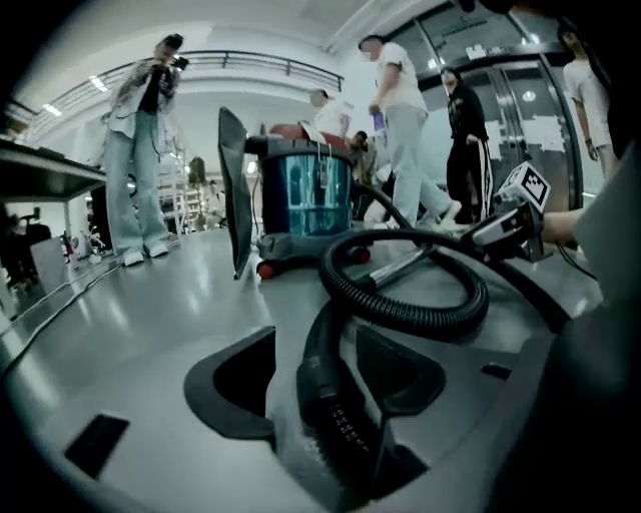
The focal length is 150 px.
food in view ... no
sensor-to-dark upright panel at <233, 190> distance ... 276mm
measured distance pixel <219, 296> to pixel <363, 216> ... 2369mm
